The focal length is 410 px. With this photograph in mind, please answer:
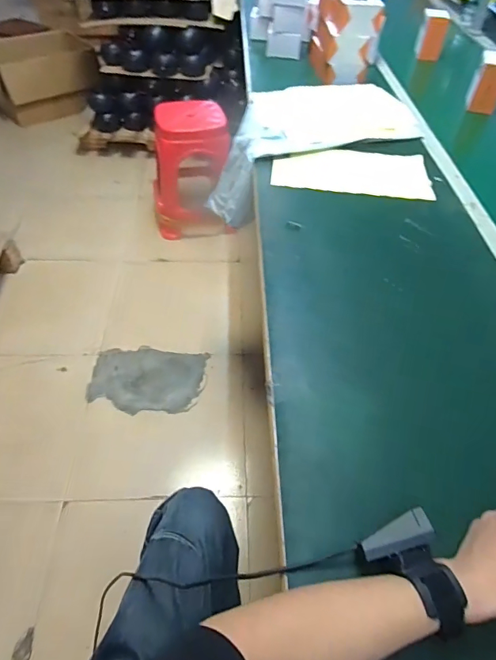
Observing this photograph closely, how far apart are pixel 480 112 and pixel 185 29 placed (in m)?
1.36

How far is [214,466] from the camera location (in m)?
1.14

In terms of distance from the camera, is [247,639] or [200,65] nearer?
[247,639]

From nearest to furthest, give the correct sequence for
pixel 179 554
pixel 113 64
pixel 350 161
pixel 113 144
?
1. pixel 179 554
2. pixel 350 161
3. pixel 113 64
4. pixel 113 144

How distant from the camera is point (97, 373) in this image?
132.9 centimetres

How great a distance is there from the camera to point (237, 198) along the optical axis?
2.903 ft

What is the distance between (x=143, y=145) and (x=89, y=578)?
6.202 feet

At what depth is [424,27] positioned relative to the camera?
1.24 m

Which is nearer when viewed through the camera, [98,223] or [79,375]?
[79,375]

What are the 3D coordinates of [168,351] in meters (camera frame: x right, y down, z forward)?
(-0.269, 0.075, 1.394)

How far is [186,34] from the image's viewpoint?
5.948ft

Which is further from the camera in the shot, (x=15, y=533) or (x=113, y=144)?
(x=113, y=144)

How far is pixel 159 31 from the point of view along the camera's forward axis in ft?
5.87

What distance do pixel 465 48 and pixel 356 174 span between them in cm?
113.4

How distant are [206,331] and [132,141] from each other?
1194mm

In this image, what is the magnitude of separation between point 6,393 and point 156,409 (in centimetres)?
46.7

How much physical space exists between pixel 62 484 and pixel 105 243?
3.320ft

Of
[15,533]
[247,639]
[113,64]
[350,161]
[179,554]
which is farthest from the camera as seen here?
[113,64]

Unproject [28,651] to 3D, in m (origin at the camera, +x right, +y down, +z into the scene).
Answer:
(-0.472, 0.693, 0.872)

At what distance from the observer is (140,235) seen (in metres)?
1.75

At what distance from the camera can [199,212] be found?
1.74 m

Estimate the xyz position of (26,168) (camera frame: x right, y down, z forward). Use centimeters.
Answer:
(-105.8, -77.3, 199.7)

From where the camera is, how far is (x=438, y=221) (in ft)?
2.41
